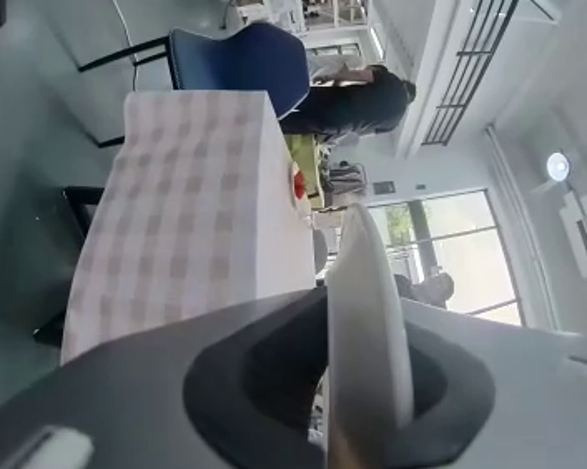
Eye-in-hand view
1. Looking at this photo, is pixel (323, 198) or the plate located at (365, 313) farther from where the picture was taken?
pixel (323, 198)
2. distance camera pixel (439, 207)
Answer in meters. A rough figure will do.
4.6
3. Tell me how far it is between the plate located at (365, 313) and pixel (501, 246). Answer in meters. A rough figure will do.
5.7
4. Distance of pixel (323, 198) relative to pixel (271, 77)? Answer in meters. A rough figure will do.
1.7
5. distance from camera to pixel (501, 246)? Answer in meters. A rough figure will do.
4.1
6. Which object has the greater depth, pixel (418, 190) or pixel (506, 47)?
pixel (418, 190)
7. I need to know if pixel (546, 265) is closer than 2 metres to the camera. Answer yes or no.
no
